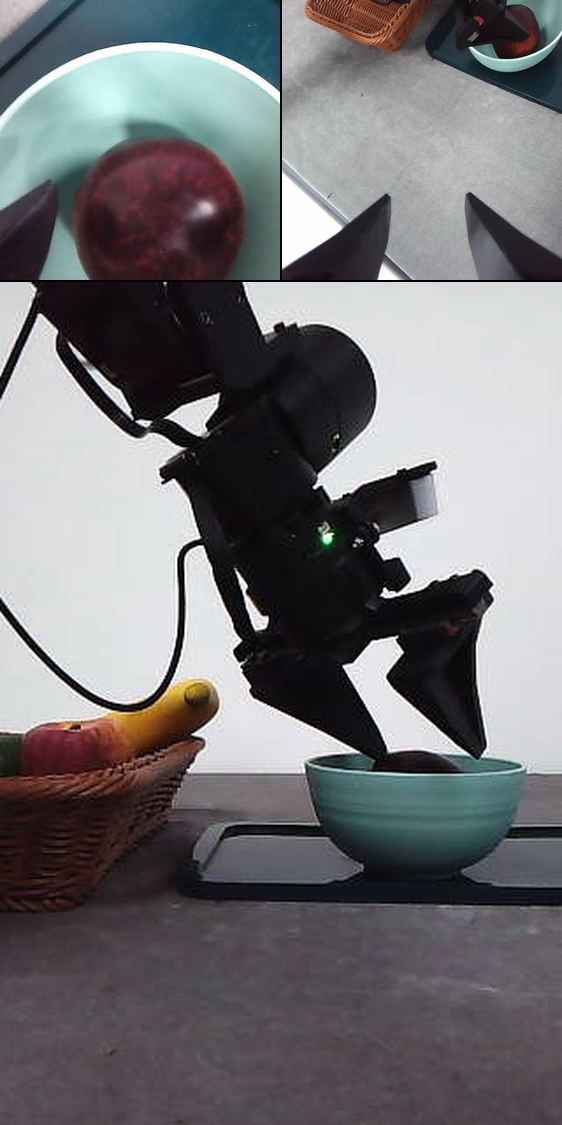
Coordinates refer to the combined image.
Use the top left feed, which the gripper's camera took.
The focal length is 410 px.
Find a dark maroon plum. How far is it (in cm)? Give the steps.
Pixel: (160, 217)
Edges: (75, 234), (244, 211)
Apparent size = √((244 − 75)² + (234 − 211)²) = 171 px
Real size ≈ 5.9 cm
Distance from the camera = focal length × real size ÷ apparent size = 410 × 5.9 ÷ 171 = 14.1 cm
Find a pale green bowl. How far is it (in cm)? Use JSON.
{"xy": [150, 86], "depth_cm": 17.1}
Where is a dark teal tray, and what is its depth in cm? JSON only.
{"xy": [240, 9], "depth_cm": 22.4}
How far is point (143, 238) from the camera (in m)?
0.128
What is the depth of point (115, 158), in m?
0.145
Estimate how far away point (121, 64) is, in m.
0.156
